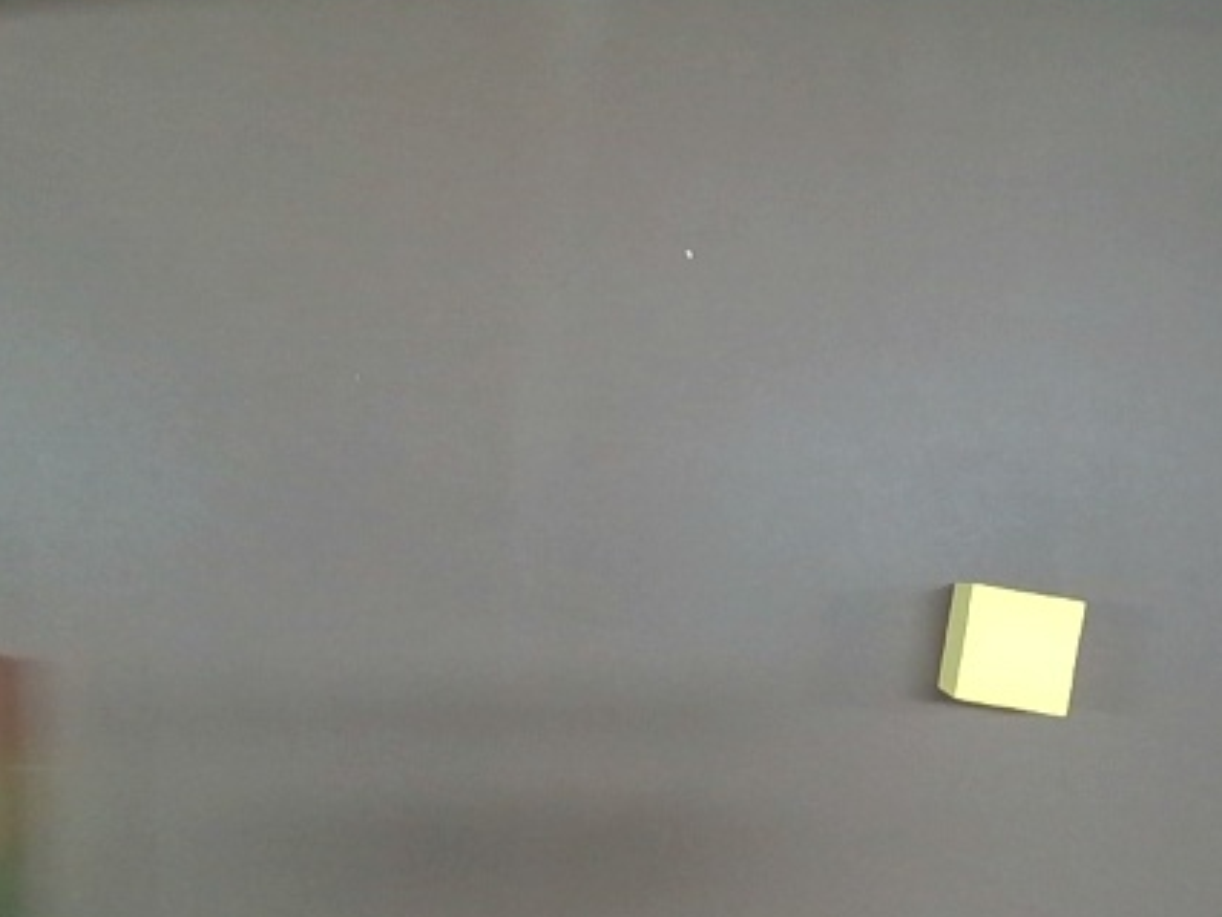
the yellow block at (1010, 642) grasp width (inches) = 2.6
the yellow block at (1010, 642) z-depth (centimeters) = 58.6
